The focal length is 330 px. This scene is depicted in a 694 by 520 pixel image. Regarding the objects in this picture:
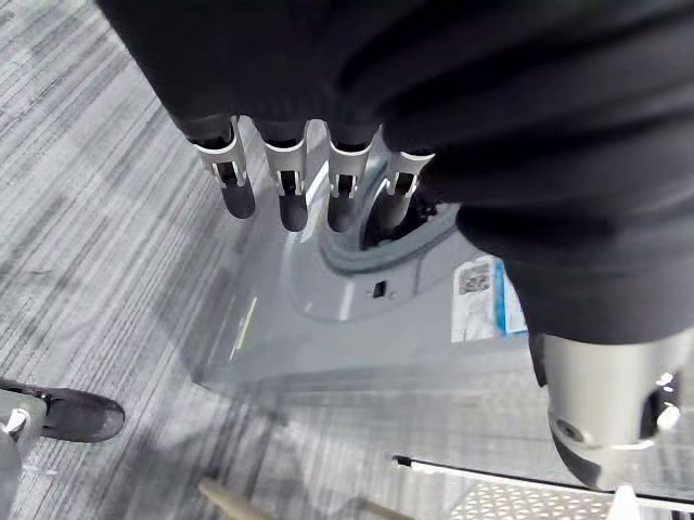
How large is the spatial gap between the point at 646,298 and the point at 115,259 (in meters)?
0.747

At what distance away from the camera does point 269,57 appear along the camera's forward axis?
6.5cm

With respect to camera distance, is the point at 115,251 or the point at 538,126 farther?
the point at 115,251

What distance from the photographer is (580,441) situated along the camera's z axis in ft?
0.361

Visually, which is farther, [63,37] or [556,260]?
[63,37]

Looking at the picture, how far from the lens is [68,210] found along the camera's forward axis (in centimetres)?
59.2

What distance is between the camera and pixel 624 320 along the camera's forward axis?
6.7cm

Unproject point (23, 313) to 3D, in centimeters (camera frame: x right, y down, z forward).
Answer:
(-52.2, 6.8, 51.1)

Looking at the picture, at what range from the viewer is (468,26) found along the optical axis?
0.049 metres

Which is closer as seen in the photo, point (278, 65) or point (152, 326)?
point (278, 65)

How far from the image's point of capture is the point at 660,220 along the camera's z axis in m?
0.053

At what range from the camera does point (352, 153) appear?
0.131 m

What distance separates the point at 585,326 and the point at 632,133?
0.042 m

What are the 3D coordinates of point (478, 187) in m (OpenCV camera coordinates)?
(0.024, -0.016, 0.065)

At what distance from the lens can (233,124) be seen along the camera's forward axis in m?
0.110

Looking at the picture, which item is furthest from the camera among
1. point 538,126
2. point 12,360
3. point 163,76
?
point 12,360

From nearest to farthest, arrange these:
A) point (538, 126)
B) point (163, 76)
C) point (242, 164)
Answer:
1. point (538, 126)
2. point (163, 76)
3. point (242, 164)

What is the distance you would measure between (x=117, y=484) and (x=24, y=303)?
12.96 inches

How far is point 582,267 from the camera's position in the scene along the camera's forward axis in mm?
62

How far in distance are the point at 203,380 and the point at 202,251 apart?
0.271 m

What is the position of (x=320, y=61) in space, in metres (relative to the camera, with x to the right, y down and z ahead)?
(-0.007, -0.040, 0.063)

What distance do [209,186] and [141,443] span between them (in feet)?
1.756

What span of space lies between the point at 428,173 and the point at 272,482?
815 millimetres
